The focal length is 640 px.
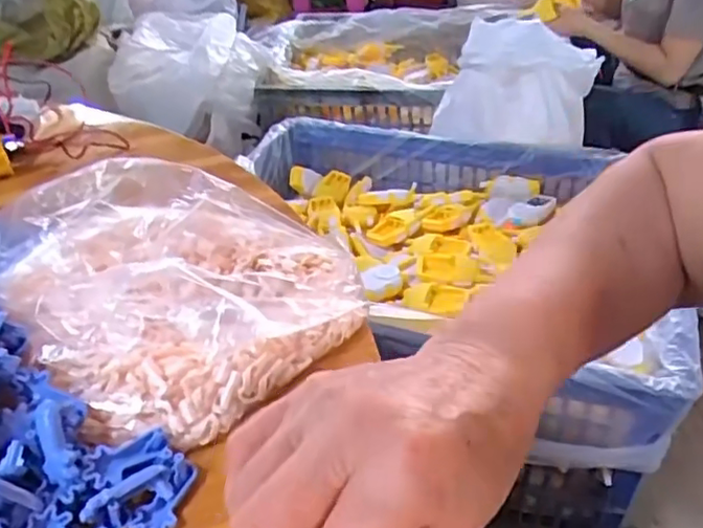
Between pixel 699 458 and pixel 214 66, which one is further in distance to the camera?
pixel 214 66

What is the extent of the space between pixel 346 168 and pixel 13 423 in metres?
1.364

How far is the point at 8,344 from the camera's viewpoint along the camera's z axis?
1.135 ft

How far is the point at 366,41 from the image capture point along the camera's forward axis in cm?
224.4

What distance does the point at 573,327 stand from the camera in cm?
26.6

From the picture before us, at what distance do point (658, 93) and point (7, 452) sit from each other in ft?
5.115

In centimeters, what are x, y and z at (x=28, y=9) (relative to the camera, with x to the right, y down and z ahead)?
(-70.4, -55.5, 143.1)

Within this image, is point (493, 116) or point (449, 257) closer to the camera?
point (449, 257)

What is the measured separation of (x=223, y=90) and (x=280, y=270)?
1272 mm

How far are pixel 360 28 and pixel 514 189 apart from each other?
1.162 meters

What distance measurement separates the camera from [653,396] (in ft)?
2.518

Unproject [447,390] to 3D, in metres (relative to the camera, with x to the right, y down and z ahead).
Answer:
(0.031, 0.041, 0.206)

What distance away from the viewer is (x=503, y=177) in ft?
4.308

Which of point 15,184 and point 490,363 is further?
point 15,184

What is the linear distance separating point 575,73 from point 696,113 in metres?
0.531

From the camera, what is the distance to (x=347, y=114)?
1732mm

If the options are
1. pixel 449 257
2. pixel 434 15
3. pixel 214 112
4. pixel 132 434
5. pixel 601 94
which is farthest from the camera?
pixel 434 15

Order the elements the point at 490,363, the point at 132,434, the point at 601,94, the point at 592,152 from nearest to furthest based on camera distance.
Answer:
the point at 490,363 → the point at 132,434 → the point at 592,152 → the point at 601,94

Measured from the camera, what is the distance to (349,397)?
0.644 feet

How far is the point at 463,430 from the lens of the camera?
19.0 cm

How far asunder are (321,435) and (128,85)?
1.422 meters

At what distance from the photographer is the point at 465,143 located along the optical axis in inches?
53.82

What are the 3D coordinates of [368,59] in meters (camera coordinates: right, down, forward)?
(0.064, -0.738, 2.298)
